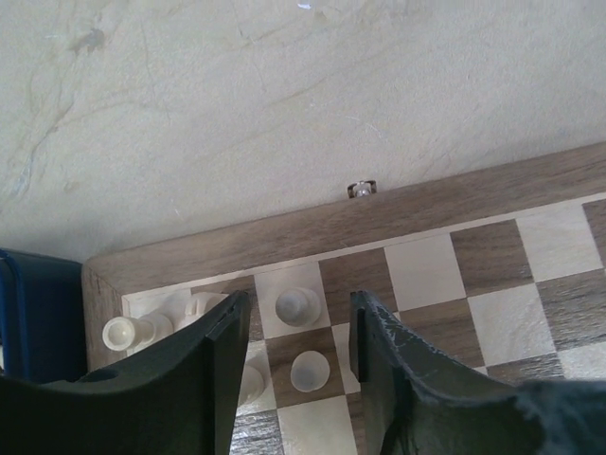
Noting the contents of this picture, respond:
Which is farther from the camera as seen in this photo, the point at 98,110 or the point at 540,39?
the point at 98,110

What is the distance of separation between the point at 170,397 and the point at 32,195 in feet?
0.729

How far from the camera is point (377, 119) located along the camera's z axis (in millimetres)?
224

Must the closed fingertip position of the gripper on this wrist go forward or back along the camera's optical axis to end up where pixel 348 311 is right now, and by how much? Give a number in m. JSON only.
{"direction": "forward", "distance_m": 0.033}

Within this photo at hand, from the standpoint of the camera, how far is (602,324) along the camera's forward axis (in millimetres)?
165

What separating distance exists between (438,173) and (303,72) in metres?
0.097

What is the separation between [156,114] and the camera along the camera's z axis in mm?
243

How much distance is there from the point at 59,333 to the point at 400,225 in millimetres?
161

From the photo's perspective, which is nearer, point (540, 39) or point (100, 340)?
point (100, 340)

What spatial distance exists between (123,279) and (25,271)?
3.9 cm

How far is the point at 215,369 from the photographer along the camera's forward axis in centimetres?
10.0

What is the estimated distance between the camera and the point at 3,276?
0.170 m

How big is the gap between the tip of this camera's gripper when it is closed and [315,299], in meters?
0.036

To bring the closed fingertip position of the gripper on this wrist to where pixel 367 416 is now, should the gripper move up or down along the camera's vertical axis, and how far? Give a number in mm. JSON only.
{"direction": "down", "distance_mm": 28}

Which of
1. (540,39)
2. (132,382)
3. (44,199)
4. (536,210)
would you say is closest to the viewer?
(132,382)

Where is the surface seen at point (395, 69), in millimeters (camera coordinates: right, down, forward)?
(53, -89, 228)

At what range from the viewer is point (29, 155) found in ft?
0.817

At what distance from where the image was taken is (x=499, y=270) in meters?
0.175

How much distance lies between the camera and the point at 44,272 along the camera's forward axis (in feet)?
0.622

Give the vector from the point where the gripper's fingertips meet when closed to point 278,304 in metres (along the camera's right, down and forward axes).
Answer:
(-0.011, 0.008, 0.035)

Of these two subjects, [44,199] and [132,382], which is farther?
[44,199]

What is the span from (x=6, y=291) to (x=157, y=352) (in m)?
0.119

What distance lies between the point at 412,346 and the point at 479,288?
0.327 feet

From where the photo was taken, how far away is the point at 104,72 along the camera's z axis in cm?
25.4

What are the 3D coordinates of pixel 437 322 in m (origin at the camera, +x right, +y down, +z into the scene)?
(0.059, 0.042, 0.174)

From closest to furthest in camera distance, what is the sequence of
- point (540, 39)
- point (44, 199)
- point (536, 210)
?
point (536, 210)
point (540, 39)
point (44, 199)

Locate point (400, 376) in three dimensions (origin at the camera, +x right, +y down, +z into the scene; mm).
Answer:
(18, 27, 73)
